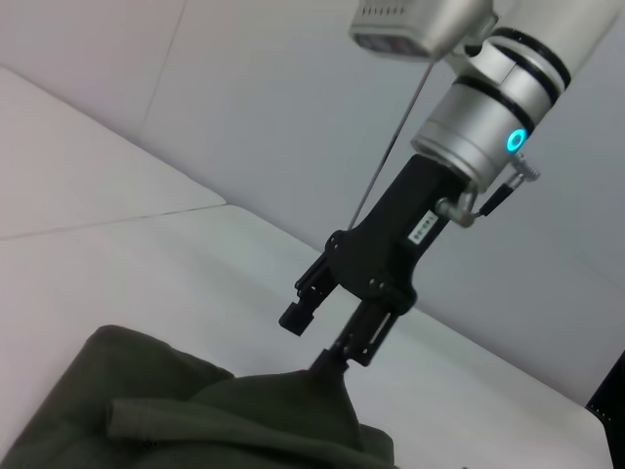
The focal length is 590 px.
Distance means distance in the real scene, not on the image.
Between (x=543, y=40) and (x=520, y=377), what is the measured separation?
520 millimetres

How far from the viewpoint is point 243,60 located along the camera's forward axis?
34.55 inches

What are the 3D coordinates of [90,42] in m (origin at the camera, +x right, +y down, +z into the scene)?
(-0.350, -0.319, 0.977)

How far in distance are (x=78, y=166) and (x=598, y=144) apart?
0.640m

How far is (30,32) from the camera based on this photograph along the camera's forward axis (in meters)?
1.020

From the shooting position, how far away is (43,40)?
1.013 m

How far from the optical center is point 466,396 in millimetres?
638

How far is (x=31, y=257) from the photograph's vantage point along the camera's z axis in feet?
1.685

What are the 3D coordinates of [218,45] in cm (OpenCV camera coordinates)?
(-13.0, -28.7, 89.0)

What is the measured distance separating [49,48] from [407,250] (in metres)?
0.873

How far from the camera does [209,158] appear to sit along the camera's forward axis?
92.9cm

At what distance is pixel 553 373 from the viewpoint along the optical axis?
0.779m

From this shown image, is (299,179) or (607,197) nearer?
(607,197)

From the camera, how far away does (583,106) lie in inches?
28.19

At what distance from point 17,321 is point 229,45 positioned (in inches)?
22.82

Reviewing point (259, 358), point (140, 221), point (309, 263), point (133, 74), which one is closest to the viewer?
point (259, 358)

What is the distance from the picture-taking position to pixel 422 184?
37.1 cm

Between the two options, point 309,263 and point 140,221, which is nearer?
point 140,221

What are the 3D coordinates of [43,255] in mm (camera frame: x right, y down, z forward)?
(-229, 15, 524)

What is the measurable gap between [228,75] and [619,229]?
570 mm

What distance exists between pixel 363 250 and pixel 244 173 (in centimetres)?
55.5

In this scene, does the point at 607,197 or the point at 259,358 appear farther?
the point at 607,197

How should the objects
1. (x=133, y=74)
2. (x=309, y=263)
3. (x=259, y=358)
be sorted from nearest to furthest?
1. (x=259, y=358)
2. (x=309, y=263)
3. (x=133, y=74)
